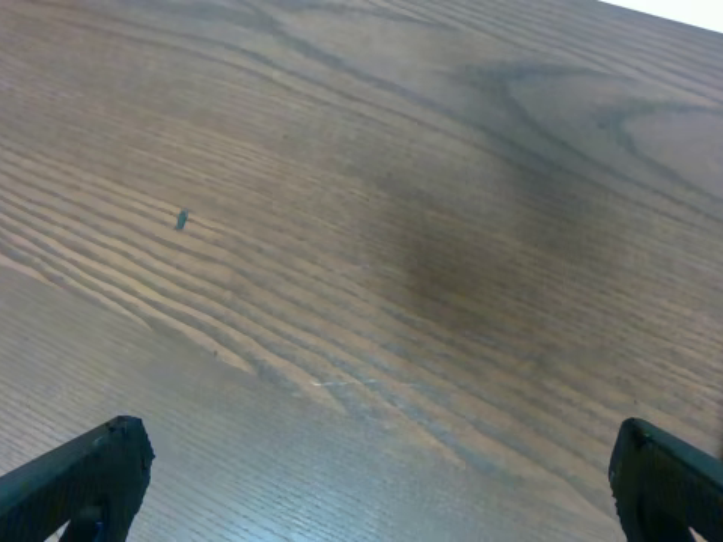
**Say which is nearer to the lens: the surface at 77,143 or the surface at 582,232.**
The closer one is the surface at 582,232.

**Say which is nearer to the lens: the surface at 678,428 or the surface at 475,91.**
The closer one is the surface at 678,428.

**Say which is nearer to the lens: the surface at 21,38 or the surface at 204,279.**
The closer one is the surface at 204,279.

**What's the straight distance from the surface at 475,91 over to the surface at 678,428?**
25.3 cm or so.

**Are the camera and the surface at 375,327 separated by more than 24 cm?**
Yes

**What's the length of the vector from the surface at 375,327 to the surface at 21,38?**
The distance is about 36.8 cm.

